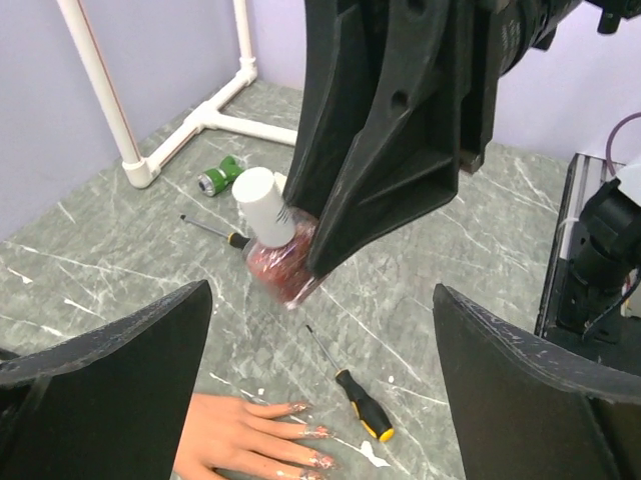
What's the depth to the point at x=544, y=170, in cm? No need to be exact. around 72 centimeters
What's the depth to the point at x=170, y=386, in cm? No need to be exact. around 12 centimeters
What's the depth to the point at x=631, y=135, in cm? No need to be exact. around 69 centimeters
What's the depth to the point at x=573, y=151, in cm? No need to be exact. around 75 centimeters
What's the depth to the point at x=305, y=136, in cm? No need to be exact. around 19 centimeters
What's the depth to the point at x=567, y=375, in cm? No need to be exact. around 7 centimeters
